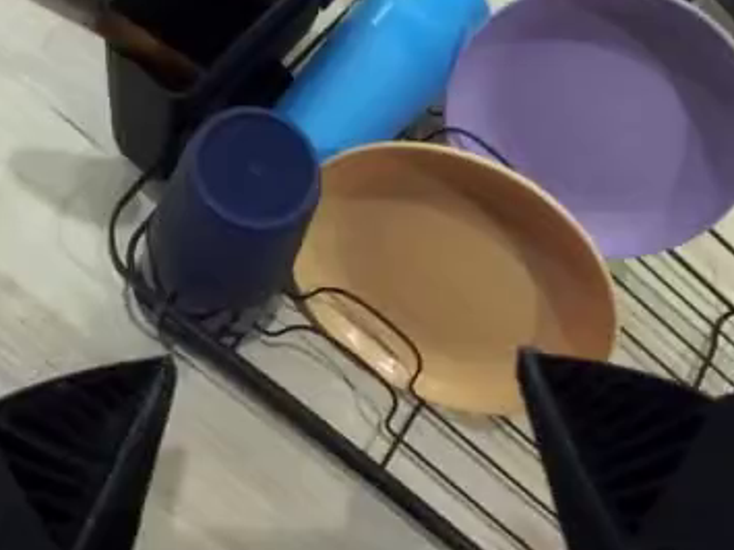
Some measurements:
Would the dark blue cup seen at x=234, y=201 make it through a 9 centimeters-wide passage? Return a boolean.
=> True
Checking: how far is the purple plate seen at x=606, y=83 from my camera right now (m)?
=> Around 0.428 meters.
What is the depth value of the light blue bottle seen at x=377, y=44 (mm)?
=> 415 millimeters.
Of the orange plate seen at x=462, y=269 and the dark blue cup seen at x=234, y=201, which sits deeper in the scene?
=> The orange plate is further away.
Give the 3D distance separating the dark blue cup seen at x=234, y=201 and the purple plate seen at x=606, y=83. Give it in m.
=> Straight line: 0.253 meters.
